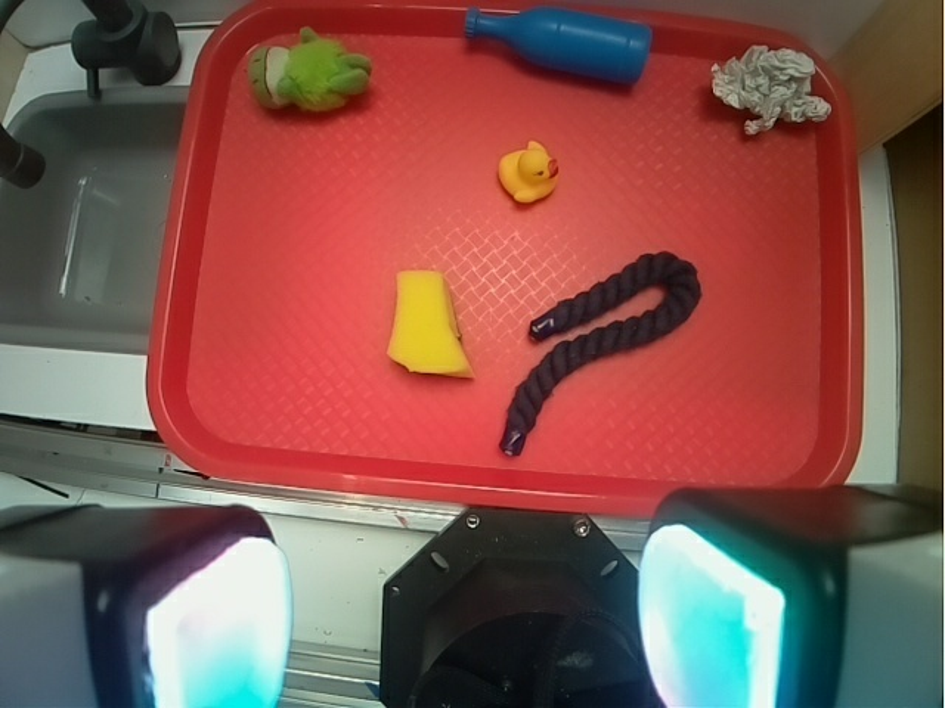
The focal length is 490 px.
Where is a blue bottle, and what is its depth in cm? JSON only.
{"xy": [566, 40], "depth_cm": 27.7}
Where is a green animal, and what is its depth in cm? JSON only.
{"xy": [313, 74], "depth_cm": 27.6}
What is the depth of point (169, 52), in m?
0.302
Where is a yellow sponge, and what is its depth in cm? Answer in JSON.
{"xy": [424, 345], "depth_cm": 25.9}
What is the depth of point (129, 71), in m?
0.314
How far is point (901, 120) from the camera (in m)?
0.245
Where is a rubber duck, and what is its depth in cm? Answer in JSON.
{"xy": [526, 170], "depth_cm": 27.5}
